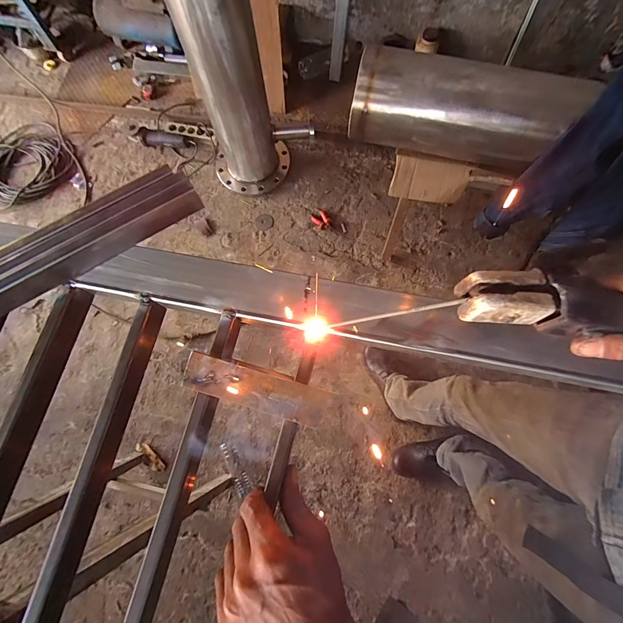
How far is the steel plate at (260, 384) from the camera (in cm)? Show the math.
Edge pixels: (185, 367), (335, 414)
Physical size ≈ 14.1 cm
Apparent size = √((335 - 185)² + (414 - 367)²) = 157 px
Focal length ≈ 340 px
Depth = focal length × physical size / apparent size = 340 × 14.1 / 157 = 30.5 cm
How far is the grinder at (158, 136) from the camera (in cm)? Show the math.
Edge pixels: (131, 134), (194, 145)
Physical size ≈ 29.4 cm
Apparent size = √((194 - 131)² + (145 - 134)²) = 64 px
Depth = focal length × physical size / apparent size = 340 × 29.4 / 64 = 156.2 cm
